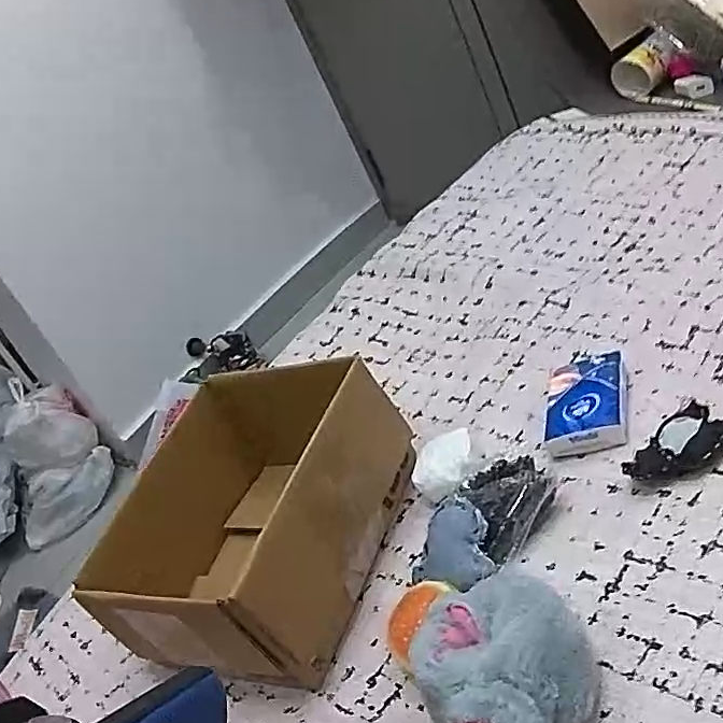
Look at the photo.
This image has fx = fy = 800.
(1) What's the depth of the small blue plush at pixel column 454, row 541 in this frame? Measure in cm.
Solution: 45.6 cm
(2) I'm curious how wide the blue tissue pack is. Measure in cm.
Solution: 5.3 cm
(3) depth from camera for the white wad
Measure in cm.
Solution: 52.7 cm
